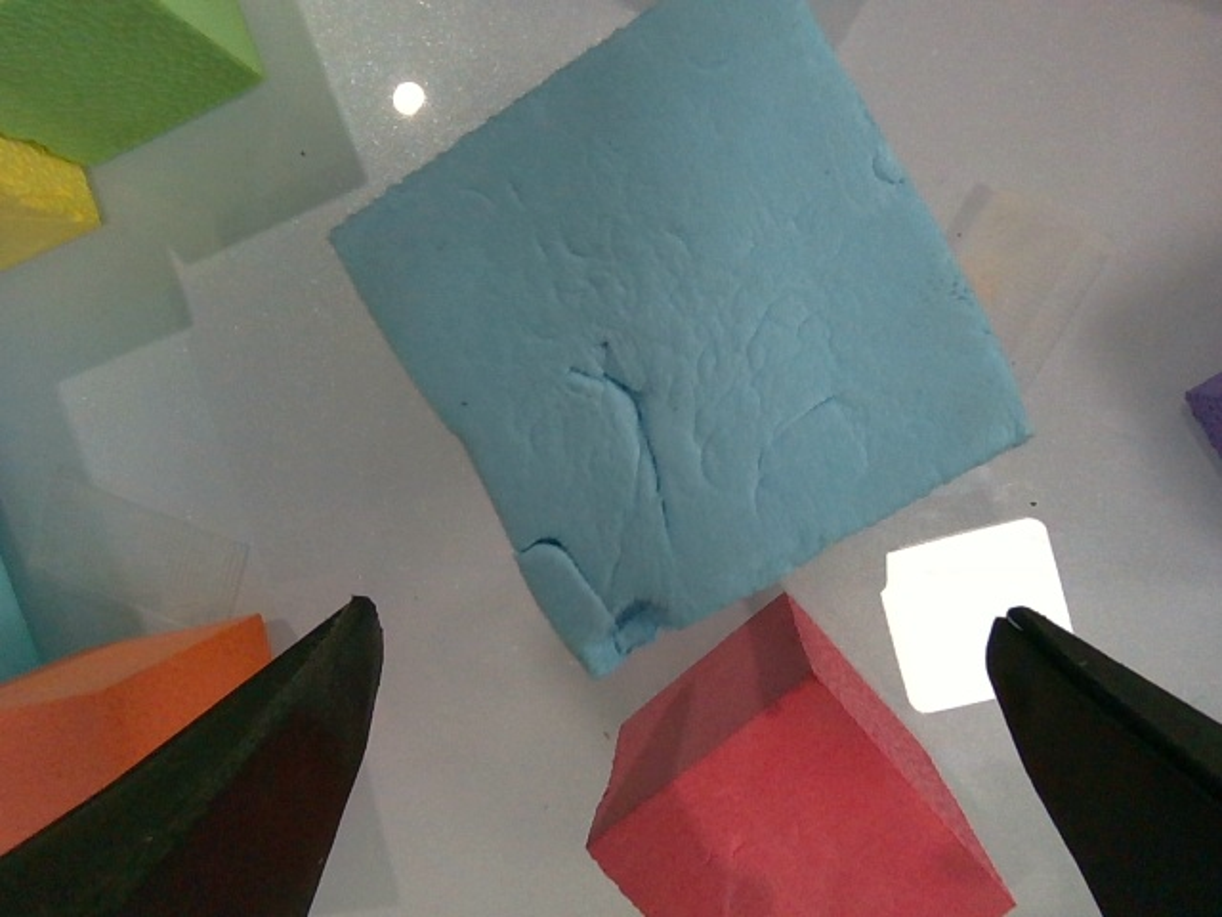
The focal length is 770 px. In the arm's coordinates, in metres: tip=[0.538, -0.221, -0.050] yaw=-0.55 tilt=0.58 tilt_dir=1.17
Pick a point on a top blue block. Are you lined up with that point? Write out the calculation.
Top blue block: at (676, 297)
Spot straight below the gripper: (677, 629)
Gap right in the image ≈ -0.001 m
Gap up in the image ≈ 0.039 m
Image right, in the arm's axes = (cos(yaw), sin(yaw)) = (cos(-0.55), sin(-0.55)) = (0.853, -0.523)
Image up, in the arm's axes = (-sin(yaw), cos(yaw)) = (0.523, 0.853)
Move = gap right * image right + gap up * image up = -0.001 * (0.853, -0.523) + 0.039 * (0.523, 0.853) = (0.020, 0.034) m
Target = tip + move = (0.538, -0.221) + (0.020, 0.034) = (0.558, -0.187) m
Distance to move = sqrt(0.020^2 + 0.034^2) = 0.039 m
Lined up (within 0.02 m)? 0.039 >= 0.02, so no
